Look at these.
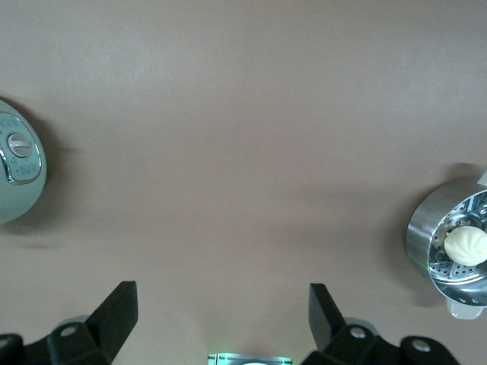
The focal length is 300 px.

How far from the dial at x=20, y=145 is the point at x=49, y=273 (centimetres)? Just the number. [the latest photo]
30
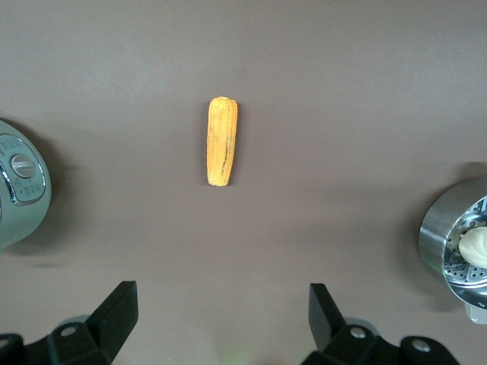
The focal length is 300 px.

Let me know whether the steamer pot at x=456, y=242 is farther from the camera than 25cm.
Yes
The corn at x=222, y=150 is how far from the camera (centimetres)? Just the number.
51
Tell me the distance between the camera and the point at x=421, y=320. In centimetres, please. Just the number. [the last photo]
63
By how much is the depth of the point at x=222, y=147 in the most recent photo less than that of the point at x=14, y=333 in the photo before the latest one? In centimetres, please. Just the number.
16
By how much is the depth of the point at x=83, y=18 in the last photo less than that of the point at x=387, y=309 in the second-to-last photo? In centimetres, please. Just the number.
14
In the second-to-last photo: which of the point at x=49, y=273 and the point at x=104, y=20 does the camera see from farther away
point at x=49, y=273
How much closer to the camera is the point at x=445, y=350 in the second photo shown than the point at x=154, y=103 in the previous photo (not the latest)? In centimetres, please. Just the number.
45
